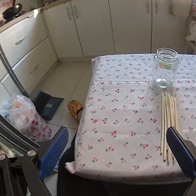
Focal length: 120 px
Who is nearer to the camera, the dustpan seen at (48, 103) or the cherry-print tablecloth seen at (127, 115)? The cherry-print tablecloth is nearer.
depth of the plastic bag seen at (18, 111)
Answer in millimetres. 600mm.
Distance of the dustpan seen at (48, 103) relative to the spot at (54, 70)? Answer in millimetres. Roughly 604mm in a straight line.
